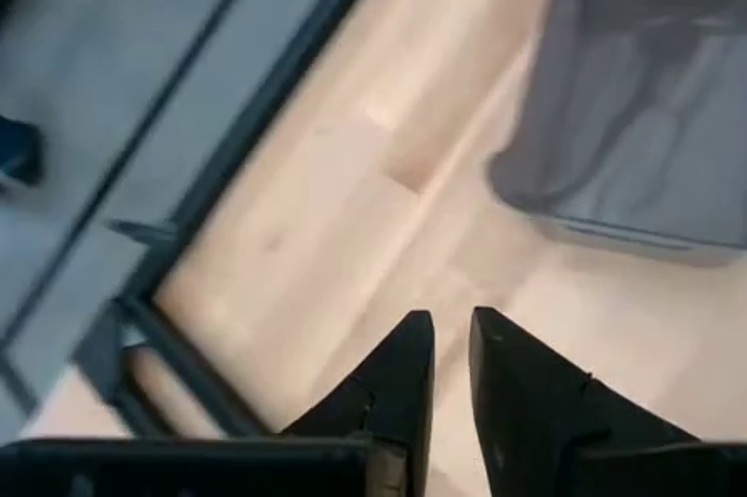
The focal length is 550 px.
For the grey bin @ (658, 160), what's the left/right correction for the gripper?
Options: left 14 cm | right 14 cm
right 14 cm
The grey bin is how far from the camera?
Options: 46 cm | 32 cm
32 cm
